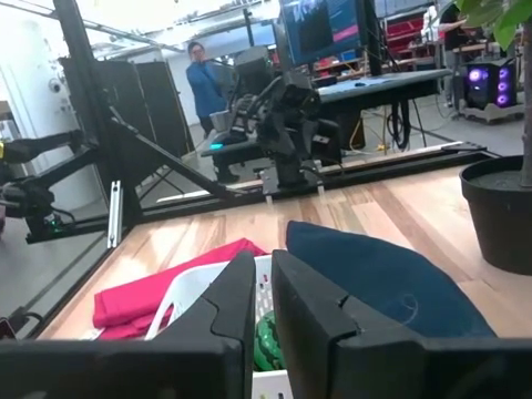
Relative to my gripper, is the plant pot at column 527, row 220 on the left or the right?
right

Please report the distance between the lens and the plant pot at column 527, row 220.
342 millimetres

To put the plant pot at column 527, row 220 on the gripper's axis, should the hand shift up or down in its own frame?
down

